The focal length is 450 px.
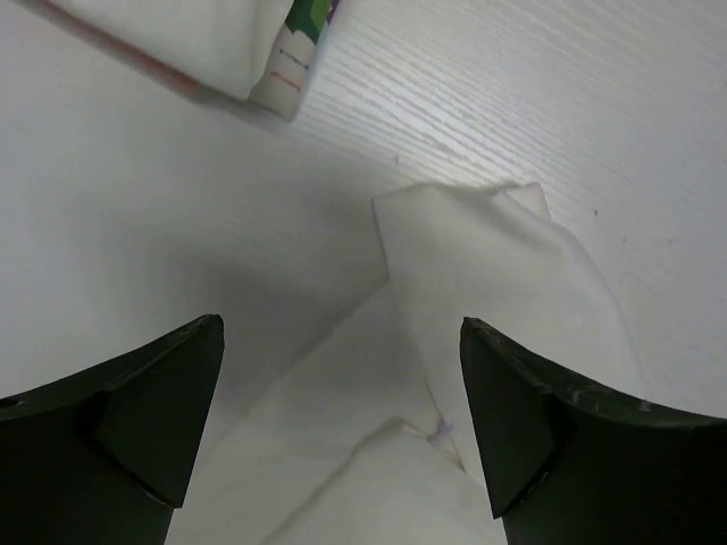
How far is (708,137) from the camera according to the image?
0.187 meters

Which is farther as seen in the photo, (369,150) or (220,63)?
(369,150)

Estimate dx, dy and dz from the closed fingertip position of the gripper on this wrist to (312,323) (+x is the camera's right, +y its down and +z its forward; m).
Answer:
(-0.015, 0.005, 0.062)

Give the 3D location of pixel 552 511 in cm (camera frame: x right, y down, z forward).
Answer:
(3.5, 4.2, 7.9)

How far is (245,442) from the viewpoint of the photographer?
0.228 m

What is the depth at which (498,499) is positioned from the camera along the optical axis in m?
0.109

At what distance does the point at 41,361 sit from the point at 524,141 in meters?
0.251

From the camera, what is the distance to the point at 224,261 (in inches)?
8.07

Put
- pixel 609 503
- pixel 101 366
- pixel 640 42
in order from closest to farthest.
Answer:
pixel 609 503
pixel 101 366
pixel 640 42

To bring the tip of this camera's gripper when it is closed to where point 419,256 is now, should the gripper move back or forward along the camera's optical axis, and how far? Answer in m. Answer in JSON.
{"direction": "forward", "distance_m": 0.053}

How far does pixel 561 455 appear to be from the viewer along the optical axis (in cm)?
7.5

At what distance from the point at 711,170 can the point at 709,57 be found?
0.150 feet

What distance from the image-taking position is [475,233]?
19.9 cm

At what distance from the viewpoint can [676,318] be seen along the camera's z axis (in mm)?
207

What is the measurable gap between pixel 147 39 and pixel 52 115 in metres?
0.098

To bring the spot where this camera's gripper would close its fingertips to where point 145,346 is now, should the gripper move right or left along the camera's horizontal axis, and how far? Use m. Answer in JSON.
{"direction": "left", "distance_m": 0.048}

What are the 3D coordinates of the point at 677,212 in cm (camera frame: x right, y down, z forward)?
(14.2, -2.8, 19.5)

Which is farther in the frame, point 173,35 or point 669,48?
point 669,48

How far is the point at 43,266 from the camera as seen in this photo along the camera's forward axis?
0.208m

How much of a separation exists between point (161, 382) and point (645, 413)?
98mm

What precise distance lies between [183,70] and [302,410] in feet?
0.522

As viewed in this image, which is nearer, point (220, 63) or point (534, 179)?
point (220, 63)

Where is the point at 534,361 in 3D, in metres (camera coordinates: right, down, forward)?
(0.041, 0.019, 0.101)

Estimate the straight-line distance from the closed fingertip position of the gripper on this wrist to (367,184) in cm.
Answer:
7.4

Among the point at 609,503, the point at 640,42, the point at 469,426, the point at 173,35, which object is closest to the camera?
the point at 609,503

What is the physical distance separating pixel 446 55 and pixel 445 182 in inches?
2.01

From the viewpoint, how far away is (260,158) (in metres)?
0.193
